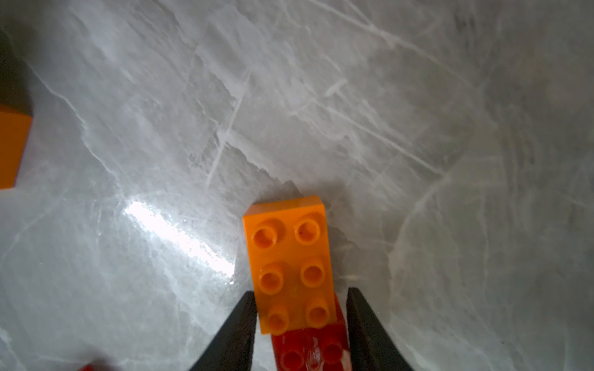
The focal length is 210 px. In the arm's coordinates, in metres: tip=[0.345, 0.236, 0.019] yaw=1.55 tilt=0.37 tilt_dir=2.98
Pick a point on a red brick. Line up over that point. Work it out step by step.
Red brick: at (308, 350)
Spot straight below the gripper: (297, 303)
Error right in the image ≈ 0.004 m
Error up in the image ≈ -0.011 m
Image right, in the arm's axes = (cos(yaw), sin(yaw)) = (cos(1.55), sin(1.55)) = (0.021, 1.000)
Image up, in the arm's axes = (-sin(yaw), cos(yaw)) = (-1.000, 0.021)
Move = error right · image right + error up · image up = 0.004 · (0.021, 1.000) + (-0.011) · (-1.000, 0.021) = (0.011, 0.004) m
New position = tip + move = (0.345, 0.236) + (0.011, 0.004) = (0.356, 0.240) m
Length of the move = √(0.011² + 0.004²) = 0.012 m
Lined up already (within 0.02 m)? 0.012 < 0.02, so yes
